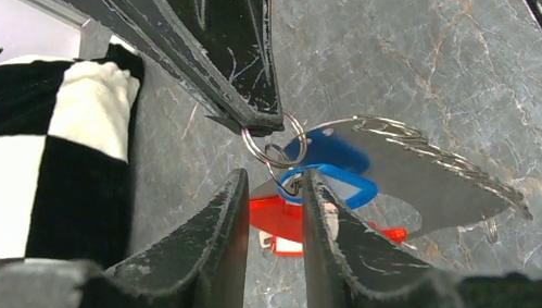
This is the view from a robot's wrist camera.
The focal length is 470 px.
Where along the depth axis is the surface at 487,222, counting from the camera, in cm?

The depth is 33.9 cm.

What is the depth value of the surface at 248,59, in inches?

Close to 5.8 in.

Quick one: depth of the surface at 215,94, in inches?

Looks like 5.5 in.

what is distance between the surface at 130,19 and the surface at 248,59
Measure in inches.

1.5 in or so.

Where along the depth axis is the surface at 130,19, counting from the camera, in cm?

That's 14.1 cm.

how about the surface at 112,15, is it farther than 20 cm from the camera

No.

